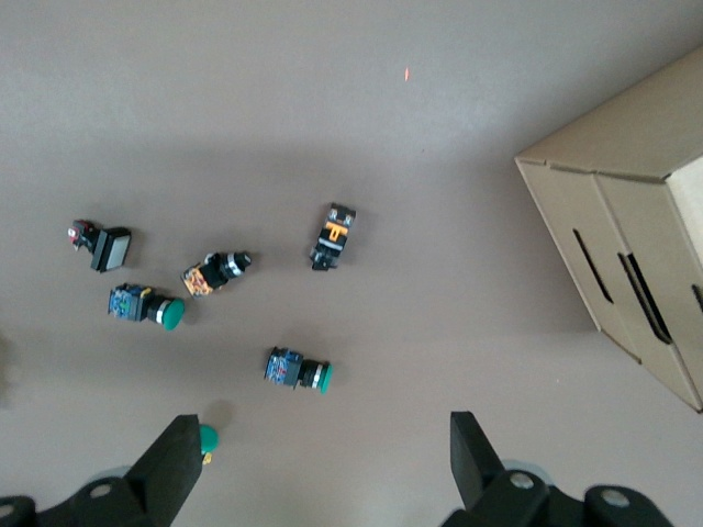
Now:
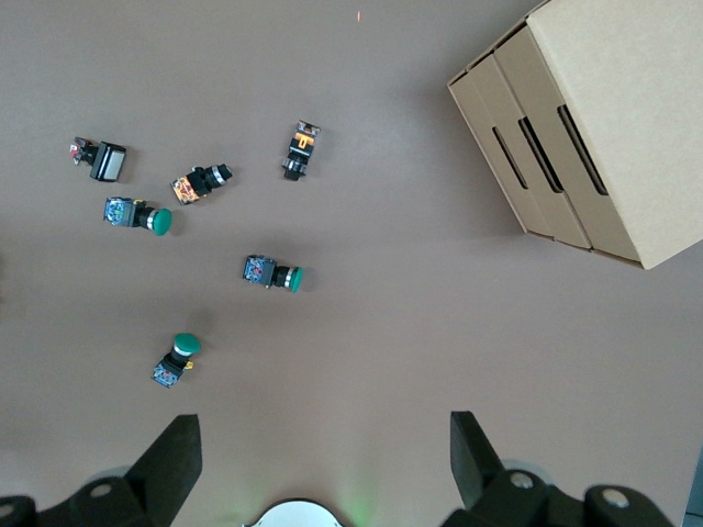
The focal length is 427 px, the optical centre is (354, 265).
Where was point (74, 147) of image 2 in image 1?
[72, 232]
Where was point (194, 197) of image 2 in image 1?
[208, 290]
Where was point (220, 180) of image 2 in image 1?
[236, 272]
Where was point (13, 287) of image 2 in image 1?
[18, 372]
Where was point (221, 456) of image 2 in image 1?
out of view
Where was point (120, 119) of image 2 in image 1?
[122, 197]
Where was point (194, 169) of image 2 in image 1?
[208, 260]
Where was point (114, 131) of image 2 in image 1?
[117, 210]
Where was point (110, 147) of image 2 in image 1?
[112, 235]
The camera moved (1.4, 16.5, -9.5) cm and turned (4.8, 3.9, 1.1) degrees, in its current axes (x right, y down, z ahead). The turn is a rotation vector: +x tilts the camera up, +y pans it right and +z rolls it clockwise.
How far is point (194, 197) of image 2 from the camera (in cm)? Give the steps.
In image 1: (208, 290)
Lens distortion: small
Corrected for the turn = (208, 290) rotated by (-4.8, -3.9, -1.1) degrees = (174, 331)
Shift in y = 331 - 197 = 134 px
Pixels from centre = 331 - 265 = 66 px
Depth = (focal length * move down - pixels from centre * move ahead) / shift = (427 * 16.5 - 66 * (-9.5)) / 134 = (7045.5 - (-627)) / 134 = 7672.5 / 134 = 57.3 cm
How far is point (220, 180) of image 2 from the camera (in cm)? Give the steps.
In image 1: (236, 272)
Lens distortion: small
Corrected for the turn = (236, 272) rotated by (-4.8, -3.9, -1.1) degrees = (204, 311)
Shift in y = 311 - 180 = 131 px
Pixels from centre = 311 - 265 = 46 px
Depth = (focal length * move down - pixels from centre * move ahead) / shift = (427 * 16.5 - 46 * (-9.5)) / 131 = (7045.5 - (-437)) / 131 = 7482.5 / 131 = 57.1 cm
